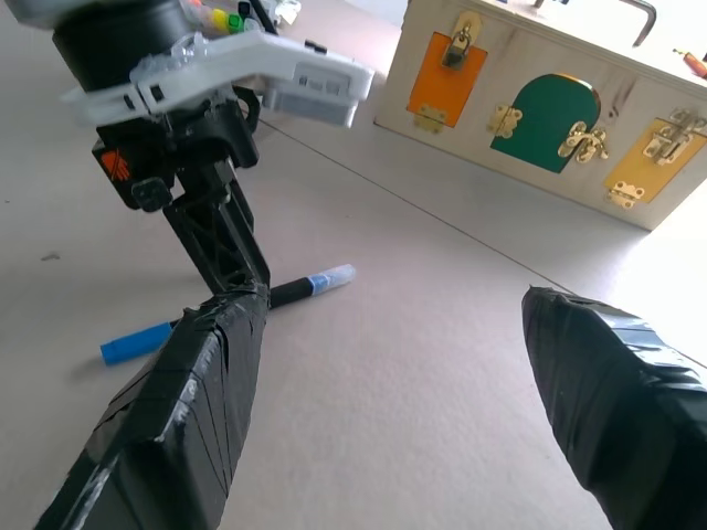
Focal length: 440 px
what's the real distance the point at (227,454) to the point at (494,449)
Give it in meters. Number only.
0.188
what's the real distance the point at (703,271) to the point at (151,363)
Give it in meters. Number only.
0.491
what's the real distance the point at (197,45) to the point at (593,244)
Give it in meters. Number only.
0.359
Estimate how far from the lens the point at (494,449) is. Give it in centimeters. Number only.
22.2
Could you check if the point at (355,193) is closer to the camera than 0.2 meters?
No.
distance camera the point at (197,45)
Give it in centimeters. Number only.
15.1
